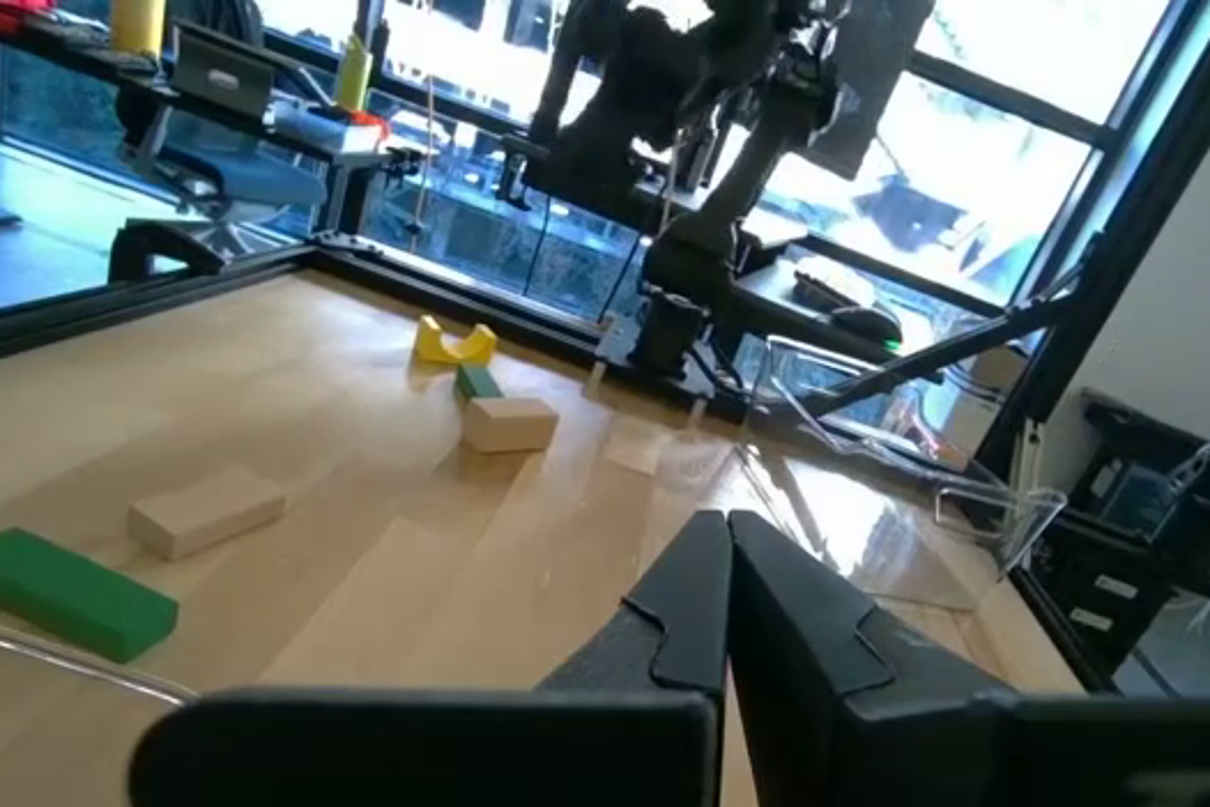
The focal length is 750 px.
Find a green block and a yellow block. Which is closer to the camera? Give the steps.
Green block: pixel (26, 575), depth ≈ 27.9 cm
Yellow block: pixel (475, 348), depth ≈ 65.6 cm
Depths: 27.9 < 65.6
Closer to the camera: green block
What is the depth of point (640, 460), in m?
0.596
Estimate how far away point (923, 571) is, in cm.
59.6
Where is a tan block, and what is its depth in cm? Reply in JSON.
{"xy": [189, 518], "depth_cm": 33.7}
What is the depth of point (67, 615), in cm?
27.3
